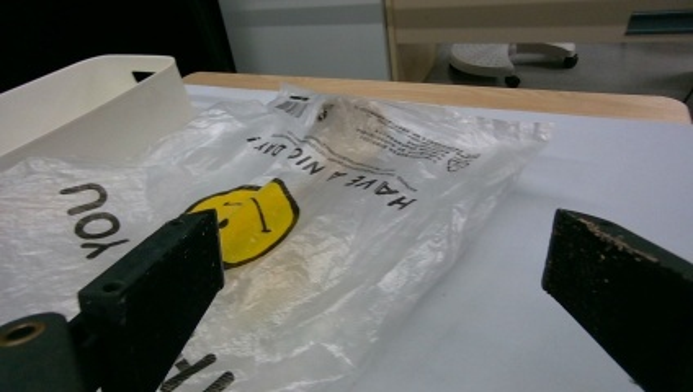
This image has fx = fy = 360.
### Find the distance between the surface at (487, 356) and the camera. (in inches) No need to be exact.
7

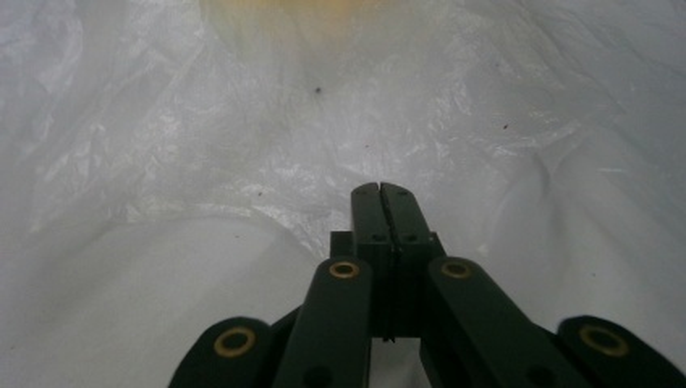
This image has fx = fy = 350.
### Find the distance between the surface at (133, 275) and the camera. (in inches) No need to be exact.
4

